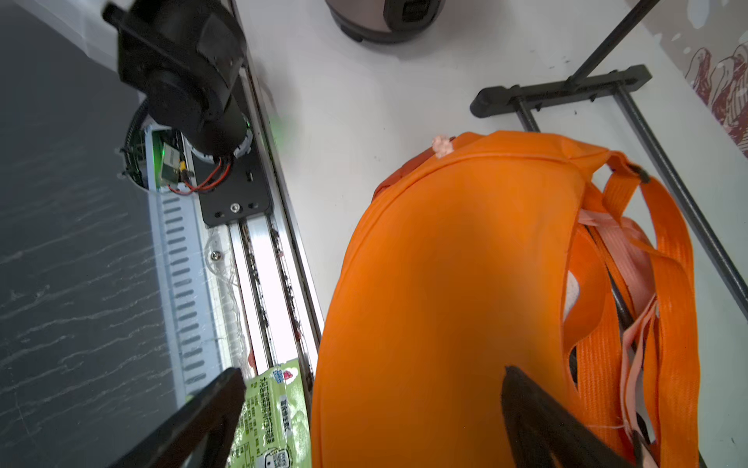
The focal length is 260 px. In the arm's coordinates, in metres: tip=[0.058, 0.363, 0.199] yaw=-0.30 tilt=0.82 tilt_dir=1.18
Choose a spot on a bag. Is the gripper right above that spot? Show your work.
Bag: at (492, 246)
Where the gripper would land: (359, 358)
Gap right in the image ≈ 0.096 m
Gap up in the image ≈ 0.074 m
Image right, in the arm's axes = (cos(yaw), sin(yaw)) = (cos(-0.30), sin(-0.30)) = (0.955, -0.296)
Image up, in the arm's axes = (-sin(yaw), cos(yaw)) = (0.296, 0.955)
Move = gap right × image right + gap up × image up = 0.096 × (0.955, -0.296) + 0.074 × (0.296, 0.955) = (0.114, 0.042) m
Goal = tip + move = (0.058, 0.363) + (0.114, 0.042) = (0.172, 0.405) m
Distance to move = √(0.114² + 0.042²) = 0.121 m
Lined up (within 0.02 m)? 0.121 ≥ 0.02, so no
